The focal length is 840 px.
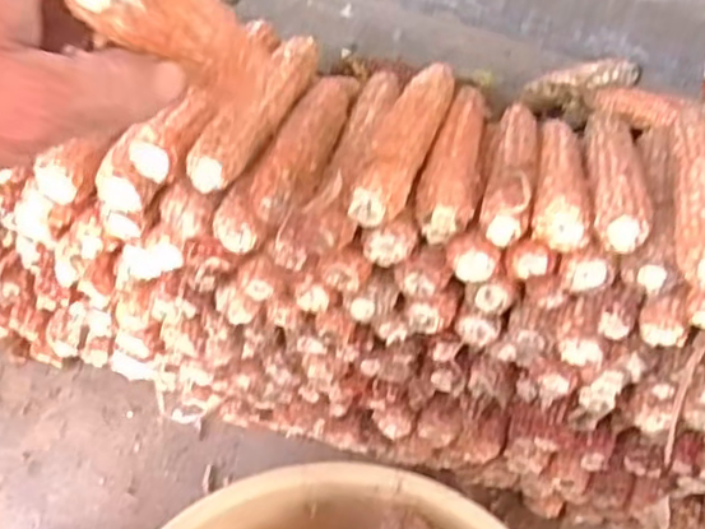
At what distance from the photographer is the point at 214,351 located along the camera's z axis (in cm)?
57.5

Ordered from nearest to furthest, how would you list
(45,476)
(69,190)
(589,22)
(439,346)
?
(69,190) → (439,346) → (589,22) → (45,476)

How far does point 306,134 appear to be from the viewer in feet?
1.583

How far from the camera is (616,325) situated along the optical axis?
1.533ft

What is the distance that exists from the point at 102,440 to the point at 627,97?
49.6 cm

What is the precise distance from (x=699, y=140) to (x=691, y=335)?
11.9 cm

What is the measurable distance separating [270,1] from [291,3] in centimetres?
1.6

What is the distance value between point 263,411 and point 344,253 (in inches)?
9.30

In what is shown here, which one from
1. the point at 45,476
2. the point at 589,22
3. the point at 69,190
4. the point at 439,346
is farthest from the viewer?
the point at 45,476

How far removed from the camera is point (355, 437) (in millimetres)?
660

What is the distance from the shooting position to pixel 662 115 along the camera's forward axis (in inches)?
22.90

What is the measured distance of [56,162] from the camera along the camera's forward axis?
1.536 ft

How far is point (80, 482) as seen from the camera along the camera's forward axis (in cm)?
69.0

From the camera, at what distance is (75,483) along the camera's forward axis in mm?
689

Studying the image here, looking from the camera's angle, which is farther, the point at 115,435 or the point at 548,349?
the point at 115,435

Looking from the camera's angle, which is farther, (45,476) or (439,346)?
(45,476)

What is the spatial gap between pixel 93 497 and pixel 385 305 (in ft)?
1.120

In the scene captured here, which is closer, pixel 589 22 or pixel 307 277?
pixel 307 277

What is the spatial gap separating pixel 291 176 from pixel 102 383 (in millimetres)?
363

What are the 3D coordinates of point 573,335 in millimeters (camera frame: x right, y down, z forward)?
(130, 43, 489)

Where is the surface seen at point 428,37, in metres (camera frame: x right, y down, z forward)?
(0.058, -0.168, 0.661)

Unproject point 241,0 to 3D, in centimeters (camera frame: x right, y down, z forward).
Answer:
(-8.5, -20.0, 68.3)

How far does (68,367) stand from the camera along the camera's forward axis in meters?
0.735
